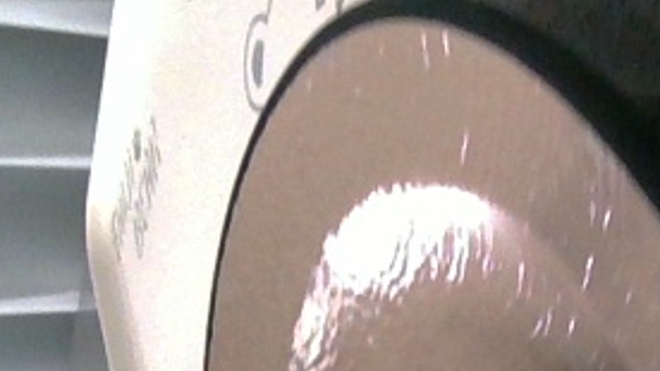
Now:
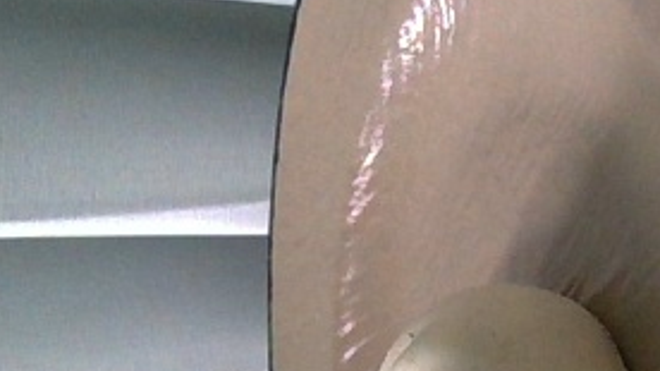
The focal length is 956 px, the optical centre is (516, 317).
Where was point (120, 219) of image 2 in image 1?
out of view
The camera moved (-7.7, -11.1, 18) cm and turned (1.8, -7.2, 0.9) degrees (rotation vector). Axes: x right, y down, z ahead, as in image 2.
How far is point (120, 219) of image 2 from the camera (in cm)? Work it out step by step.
Same point in image 1: out of view, so can't triangulate
Estimated depth ~ 35.3 cm
